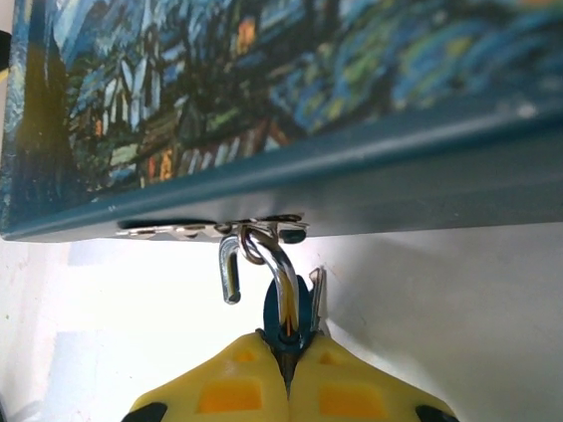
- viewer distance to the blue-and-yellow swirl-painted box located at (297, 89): 48 mm
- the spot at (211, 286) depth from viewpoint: 161 mm
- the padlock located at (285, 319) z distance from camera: 87 mm
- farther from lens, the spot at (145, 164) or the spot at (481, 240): the spot at (481, 240)
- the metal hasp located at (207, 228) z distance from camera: 84 mm
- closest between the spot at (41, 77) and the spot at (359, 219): the spot at (359, 219)
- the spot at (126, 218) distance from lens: 74 mm
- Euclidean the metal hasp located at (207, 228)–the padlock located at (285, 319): 27 mm
